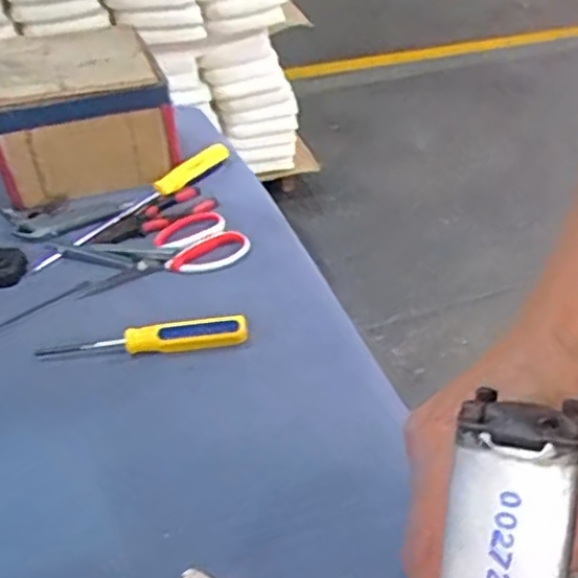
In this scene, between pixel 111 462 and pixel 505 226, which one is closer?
pixel 111 462

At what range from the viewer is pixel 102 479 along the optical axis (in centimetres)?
57.5

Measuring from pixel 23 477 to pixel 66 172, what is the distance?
1.441 ft

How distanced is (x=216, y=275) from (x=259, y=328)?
0.114m

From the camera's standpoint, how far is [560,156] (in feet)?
7.450

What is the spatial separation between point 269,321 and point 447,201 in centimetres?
163.3

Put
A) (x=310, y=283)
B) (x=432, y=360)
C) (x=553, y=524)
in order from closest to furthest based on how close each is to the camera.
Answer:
(x=553, y=524) → (x=310, y=283) → (x=432, y=360)

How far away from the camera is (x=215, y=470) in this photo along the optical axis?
0.582 meters

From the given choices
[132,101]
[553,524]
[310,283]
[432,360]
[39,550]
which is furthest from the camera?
[432,360]

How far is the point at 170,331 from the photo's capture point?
2.233 feet

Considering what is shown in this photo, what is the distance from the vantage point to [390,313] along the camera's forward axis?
186.2cm

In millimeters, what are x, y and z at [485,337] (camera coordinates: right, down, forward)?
(506, 124, 1749)

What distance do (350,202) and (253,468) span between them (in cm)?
174.7

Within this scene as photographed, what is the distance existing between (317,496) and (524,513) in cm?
36.3

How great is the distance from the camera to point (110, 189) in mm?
942

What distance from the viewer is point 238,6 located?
1.888 meters

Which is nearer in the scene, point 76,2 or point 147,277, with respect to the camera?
point 147,277

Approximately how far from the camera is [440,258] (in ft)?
6.626

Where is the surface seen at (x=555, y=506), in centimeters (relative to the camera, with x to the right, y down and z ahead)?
(8.4, 6.8, 20.7)

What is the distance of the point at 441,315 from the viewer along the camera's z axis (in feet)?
6.038

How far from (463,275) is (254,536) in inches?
60.01

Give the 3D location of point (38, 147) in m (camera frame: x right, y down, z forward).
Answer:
(-0.287, -0.159, 0.865)

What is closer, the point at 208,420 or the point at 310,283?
the point at 208,420
